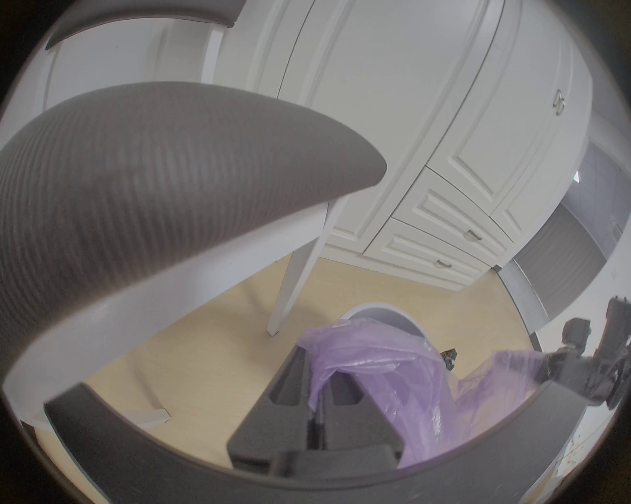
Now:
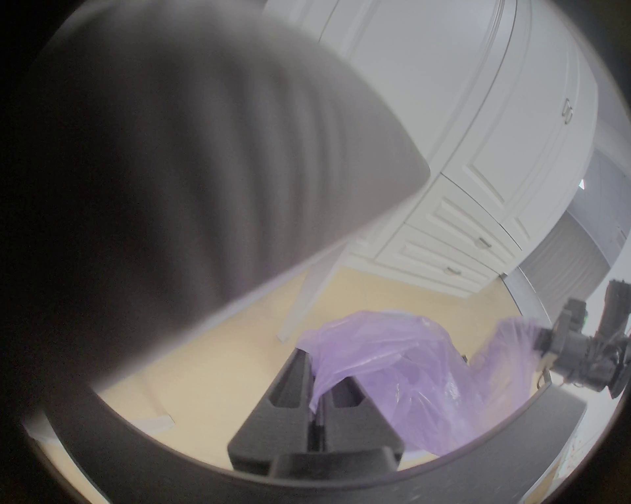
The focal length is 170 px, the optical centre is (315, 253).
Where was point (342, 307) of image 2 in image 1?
[331, 302]
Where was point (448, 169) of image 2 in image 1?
[433, 162]
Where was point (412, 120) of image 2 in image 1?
[394, 115]
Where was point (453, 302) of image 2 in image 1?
[445, 294]
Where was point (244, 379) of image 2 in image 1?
[235, 372]
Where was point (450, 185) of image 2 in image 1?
[436, 178]
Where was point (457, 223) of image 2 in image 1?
[445, 216]
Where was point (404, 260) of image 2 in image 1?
[392, 254]
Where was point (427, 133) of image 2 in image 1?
[409, 126]
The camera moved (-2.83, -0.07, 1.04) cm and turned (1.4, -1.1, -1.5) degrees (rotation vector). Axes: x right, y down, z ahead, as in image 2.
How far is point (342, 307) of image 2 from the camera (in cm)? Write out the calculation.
Same point in image 1: (331, 302)
Lens distortion: small
Without the rotation = (331, 302) rotated by (-1.4, 1.1, 1.5) degrees = (333, 307)
Disparity in x = 333 - 342 = -9 px, too small to triangulate
Estimated depth ≈ 51.8 cm
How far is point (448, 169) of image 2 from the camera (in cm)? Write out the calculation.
Same point in image 1: (433, 162)
Lens distortion: too large to triangulate
Estimated depth ≈ 35.7 cm
